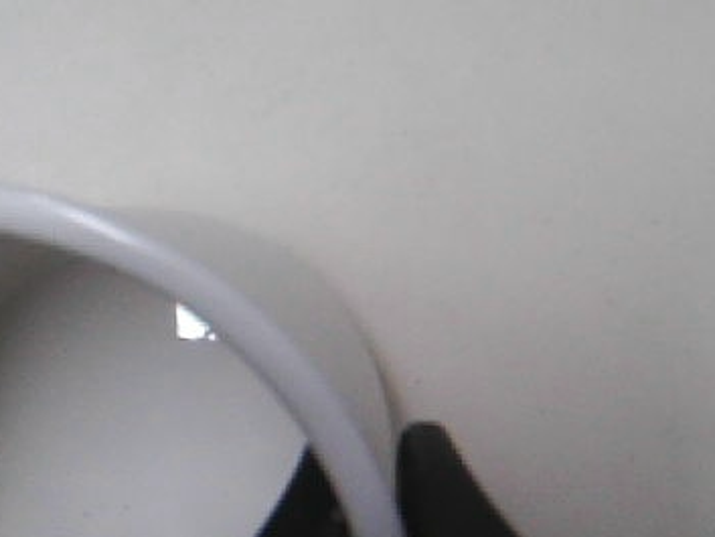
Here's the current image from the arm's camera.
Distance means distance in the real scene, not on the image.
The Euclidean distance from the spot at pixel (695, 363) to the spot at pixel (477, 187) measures 57 mm.
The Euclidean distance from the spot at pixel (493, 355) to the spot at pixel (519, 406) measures 11 mm.
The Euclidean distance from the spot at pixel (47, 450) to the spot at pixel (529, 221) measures 102 mm.
